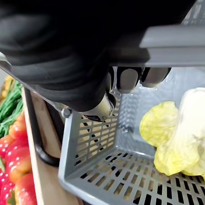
Input: Which has more distance from the camera: the surface at <167, 155> or the handle at <192, 40>?
Output: the surface at <167, 155>
Input: Which has more distance from the camera: the surface at <11, 13> or the surface at <95, 177>?
Output: the surface at <95, 177>
Input: Which has more distance from the camera: the surface at <159, 151> or the surface at <96, 117>?
Output: the surface at <159, 151>
Input: Estimate the distance that separates the handle at <192, 40> and the surface at <11, 13>. (Unit: millimetres) Roughly is fine. Don't use digits.
Output: sixty-seven millimetres
Input: From the camera, how far is the surface at <152, 130>, in millimetres? Roughly is fine. Don't use digits.
Output: two hundred ninety-one millimetres
Input: What's the camera depth reading for the surface at <114, 166>, in millimetres? Roughly is fine. Don't use digits.
Output: two hundred sixty-eight millimetres
Input: How far apart are the surface at <159, 151> and the surface at <96, 117> in real space, point to point, in millimetres? Roughly is fine. Don't use digits.
Output: two hundred seventeen millimetres
Input: Checking: how far is the surface at <152, 130> from the surface at <167, 155>, in millimetres? Roughly is fine. Don't use digits.
Output: sixty-one millimetres
